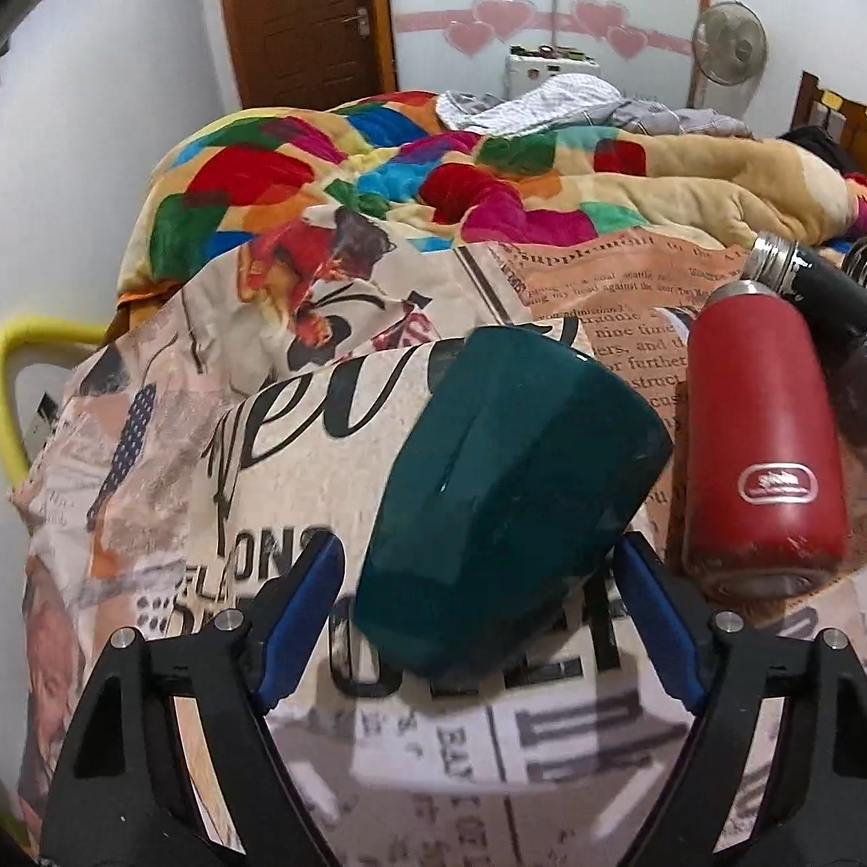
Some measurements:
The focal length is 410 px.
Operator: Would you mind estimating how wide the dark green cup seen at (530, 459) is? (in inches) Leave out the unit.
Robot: 2.2
